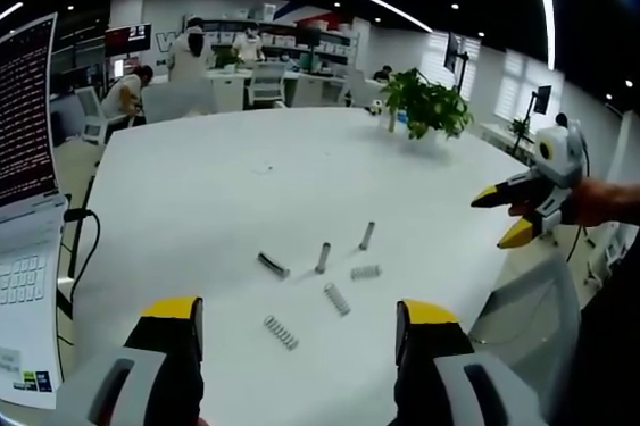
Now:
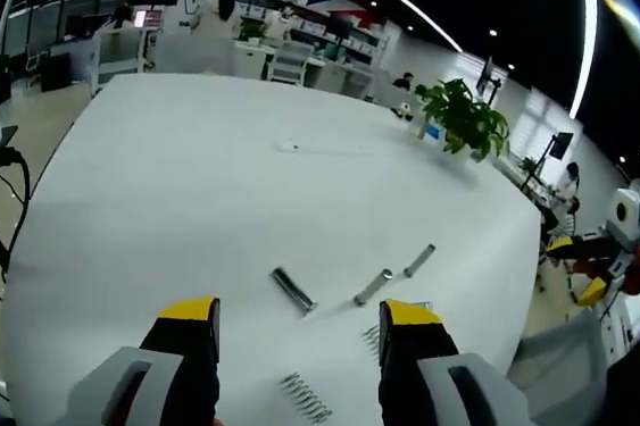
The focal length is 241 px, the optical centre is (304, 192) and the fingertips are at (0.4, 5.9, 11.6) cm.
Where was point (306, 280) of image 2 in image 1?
[282, 257]
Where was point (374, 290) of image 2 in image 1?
[325, 260]
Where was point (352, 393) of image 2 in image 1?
[317, 328]
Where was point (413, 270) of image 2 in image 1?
[366, 244]
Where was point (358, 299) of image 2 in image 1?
[318, 268]
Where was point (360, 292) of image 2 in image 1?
[318, 264]
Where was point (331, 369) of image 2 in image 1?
[300, 314]
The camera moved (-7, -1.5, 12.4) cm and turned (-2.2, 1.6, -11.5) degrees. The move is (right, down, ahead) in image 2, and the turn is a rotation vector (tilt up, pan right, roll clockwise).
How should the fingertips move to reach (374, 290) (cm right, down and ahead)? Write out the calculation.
In image 1: (325, 260)
Lens distortion: too large to triangulate
Estimated depth ≈ 22.7 cm
Right of the camera ≈ 7.2 cm
Down from the camera ≈ 10.1 cm
Offset = (right, down, depth) - fingertips = (7.2, 10.1, 22.7) - (0.4, 5.9, 11.6) = (6.8, 4.2, 11.1) cm
Would the fingertips close on that exact spot? no
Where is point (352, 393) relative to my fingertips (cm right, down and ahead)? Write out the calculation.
In image 1: (317, 328)
Lens distortion: too large to triangulate
Estimated depth ≈ 15.9 cm
Right of the camera ≈ 4.4 cm
Down from the camera ≈ 18.3 cm
Offset = (right, down, depth) - fingertips = (4.4, 18.3, 15.9) - (0.4, 5.9, 11.6) = (4.0, 12.4, 4.3) cm
Would the fingertips close on that exact spot? no
